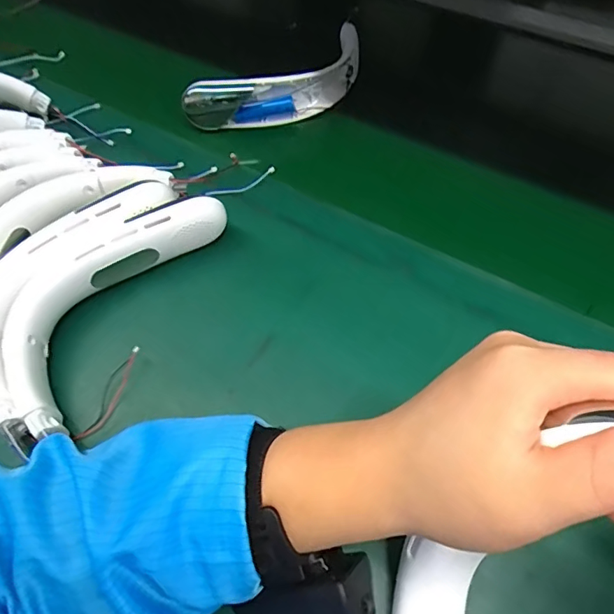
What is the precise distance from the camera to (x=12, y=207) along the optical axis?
0.417 meters

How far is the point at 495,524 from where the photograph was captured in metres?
0.157

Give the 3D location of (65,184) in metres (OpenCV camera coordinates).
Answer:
(-0.223, -0.113, 0.443)

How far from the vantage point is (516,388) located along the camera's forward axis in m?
0.163

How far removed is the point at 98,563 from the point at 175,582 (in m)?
0.033

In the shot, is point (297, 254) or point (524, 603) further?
point (297, 254)

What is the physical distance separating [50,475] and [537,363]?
0.230 metres

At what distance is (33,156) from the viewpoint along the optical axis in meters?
0.468

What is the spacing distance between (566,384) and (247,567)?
0.148m

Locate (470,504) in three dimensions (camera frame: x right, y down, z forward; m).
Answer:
(0.055, 0.066, 0.160)

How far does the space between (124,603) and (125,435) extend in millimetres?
80

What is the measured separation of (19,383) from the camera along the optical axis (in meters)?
0.348

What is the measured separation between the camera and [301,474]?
0.682 ft

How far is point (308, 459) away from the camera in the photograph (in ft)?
0.696

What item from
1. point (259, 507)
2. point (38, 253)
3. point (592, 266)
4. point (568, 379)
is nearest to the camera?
point (568, 379)

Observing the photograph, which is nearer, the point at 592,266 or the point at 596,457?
the point at 596,457

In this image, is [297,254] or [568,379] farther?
[297,254]

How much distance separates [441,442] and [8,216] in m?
0.406

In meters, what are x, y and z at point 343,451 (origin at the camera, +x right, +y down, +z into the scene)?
(0.015, 0.062, 0.206)

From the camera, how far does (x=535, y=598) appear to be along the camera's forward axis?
0.970 feet

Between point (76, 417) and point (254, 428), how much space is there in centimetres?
20.0

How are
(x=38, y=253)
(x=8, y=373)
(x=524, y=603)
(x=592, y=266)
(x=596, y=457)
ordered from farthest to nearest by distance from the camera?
1. (x=592, y=266)
2. (x=38, y=253)
3. (x=8, y=373)
4. (x=524, y=603)
5. (x=596, y=457)

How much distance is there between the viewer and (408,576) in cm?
27.9
